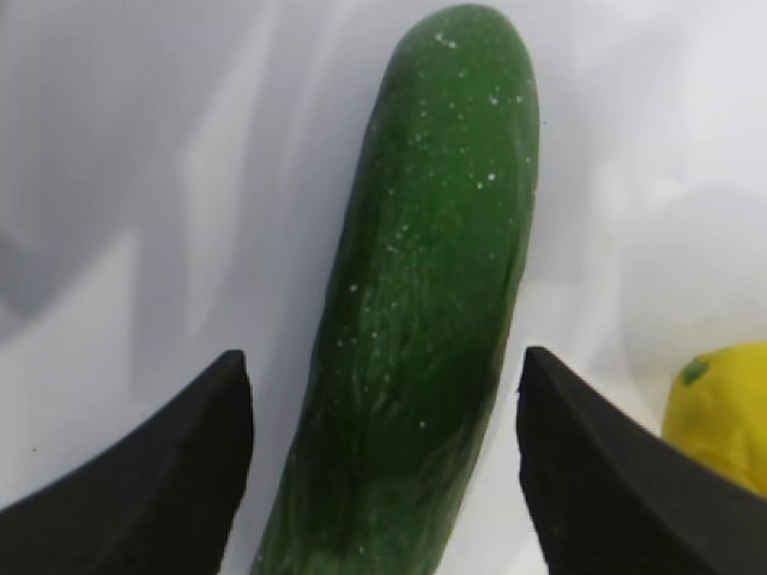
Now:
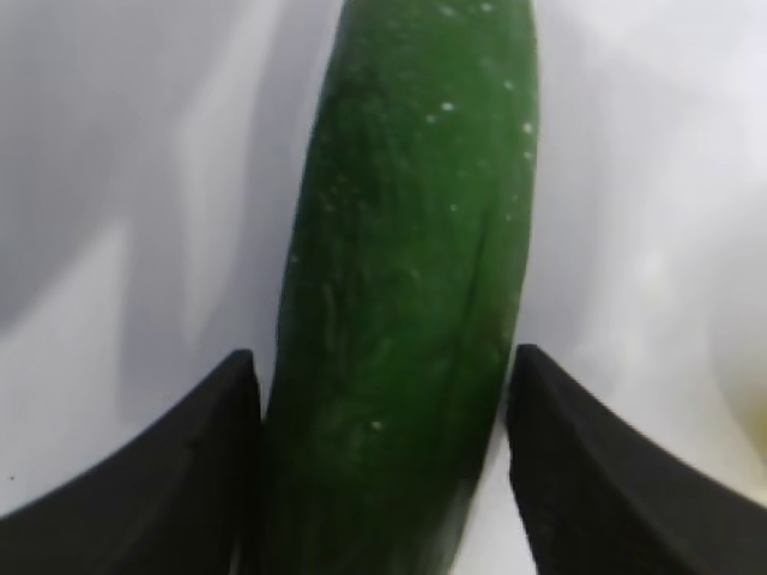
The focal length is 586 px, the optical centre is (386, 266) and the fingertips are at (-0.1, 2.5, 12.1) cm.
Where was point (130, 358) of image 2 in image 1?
[137, 349]
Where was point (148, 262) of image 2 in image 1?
[154, 266]
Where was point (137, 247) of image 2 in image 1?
[145, 252]
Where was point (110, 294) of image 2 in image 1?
[120, 293]
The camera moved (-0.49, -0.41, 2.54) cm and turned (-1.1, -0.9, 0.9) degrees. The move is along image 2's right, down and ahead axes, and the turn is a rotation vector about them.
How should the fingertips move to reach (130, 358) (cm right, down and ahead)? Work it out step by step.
In image 1: (137, 349)
Lens distortion: small
Corrected for the turn = (137, 349) rotated by (1.1, 0.9, -0.9) degrees = (150, 341)
Parallax in x = 150 - 130 = 20 px
Pixels from centre = 150 - 386 = -236 px
Depth = (focal length * move right - pixels from centre * move ahead) / parallax = (586 * (-0.49) - (-236) * 2.54) / 20 = (-287.14 - (-599.44)) / 20 = 312.3 / 20 = 15.6 cm
Right of the camera = (x - centre x) * depth / focal length = (130 - 386) * 15.6 / 586 = -6.8 cm
Down from the camera = (y - centre y) * depth / focal length = (358 - 266) * 15.6 / 586 = 2.4 cm
From the fingertips = (right, down, depth) - fingertips = (-6.8, 2.4, 15.6) - (-0.1, 2.5, 12.1) = (-6.7, -0.1, 3.5) cm
Between the fingers? no
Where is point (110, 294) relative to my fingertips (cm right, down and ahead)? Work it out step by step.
In image 1: (120, 293)
Lens distortion: small
Corrected for the turn = (120, 293) rotated by (1.1, 0.9, -0.9) degrees = (132, 286)
Parallax in x = 132 - 110 = 22 px
Pixels from centre = 132 - 386 = -254 px
Depth = (focal length * move right - pixels from centre * move ahead) / parallax = (586 * (-0.49) - (-254) * 2.54) / 22 = (-287.14 - (-645.16)) / 22 = 358.02 / 22 = 16.3 cm
Right of the camera = (x - centre x) * depth / focal length = (110 - 386) * 16.3 / 586 = -7.7 cm
Down from the camera = (y - centre y) * depth / focal length = (294 - 266) * 16.3 / 586 = 0.8 cm
From the fingertips = (right, down, depth) - fingertips = (-7.7, 0.8, 16.3) - (-0.1, 2.5, 12.1) = (-7.6, -1.7, 4.2) cm
Between the fingers? no
